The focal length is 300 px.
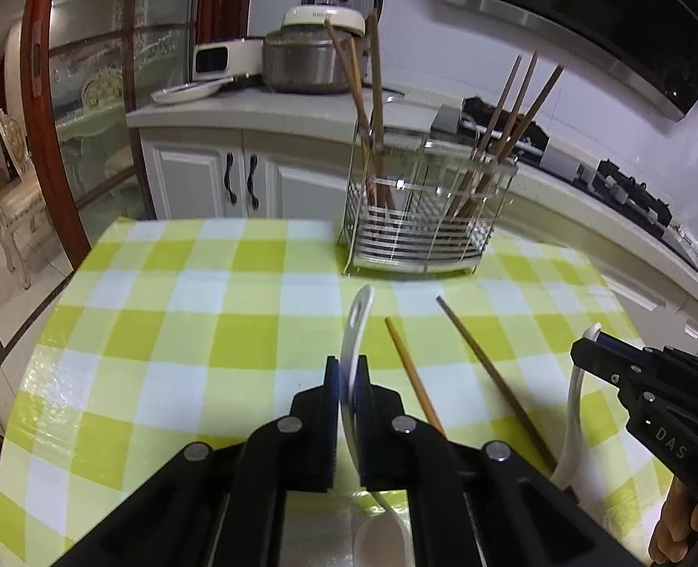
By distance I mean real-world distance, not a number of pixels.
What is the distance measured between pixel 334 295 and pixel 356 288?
25 mm

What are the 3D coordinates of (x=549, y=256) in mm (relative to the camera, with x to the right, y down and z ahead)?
(328, -46, 417)

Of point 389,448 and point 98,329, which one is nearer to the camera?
point 389,448

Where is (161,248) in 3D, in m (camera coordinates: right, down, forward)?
(-0.227, -0.044, 0.316)

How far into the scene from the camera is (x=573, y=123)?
0.712 m

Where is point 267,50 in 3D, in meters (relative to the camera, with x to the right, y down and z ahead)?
(-0.200, -0.581, 0.570)

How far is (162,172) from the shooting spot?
689mm

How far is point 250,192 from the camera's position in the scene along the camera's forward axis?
0.643m

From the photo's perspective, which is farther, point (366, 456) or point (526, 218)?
point (526, 218)

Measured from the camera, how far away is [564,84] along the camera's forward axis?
2.098 ft

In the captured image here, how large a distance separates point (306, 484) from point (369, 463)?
1.7 cm

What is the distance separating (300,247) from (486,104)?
0.590 meters

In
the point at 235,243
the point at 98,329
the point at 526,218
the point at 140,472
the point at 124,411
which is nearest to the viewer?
the point at 140,472

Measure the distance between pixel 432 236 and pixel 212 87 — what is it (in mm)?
700

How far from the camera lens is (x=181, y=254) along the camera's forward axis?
12.33 inches

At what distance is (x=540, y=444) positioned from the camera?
0.637ft

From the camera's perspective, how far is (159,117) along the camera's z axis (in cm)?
54.6

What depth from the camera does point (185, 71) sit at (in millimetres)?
827

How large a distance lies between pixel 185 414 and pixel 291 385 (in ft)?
0.286

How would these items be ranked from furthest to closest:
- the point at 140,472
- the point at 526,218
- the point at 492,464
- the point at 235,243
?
the point at 526,218, the point at 235,243, the point at 140,472, the point at 492,464

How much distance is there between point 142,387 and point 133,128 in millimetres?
972

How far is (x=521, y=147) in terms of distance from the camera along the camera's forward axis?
548 mm

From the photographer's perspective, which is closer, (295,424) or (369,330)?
(295,424)
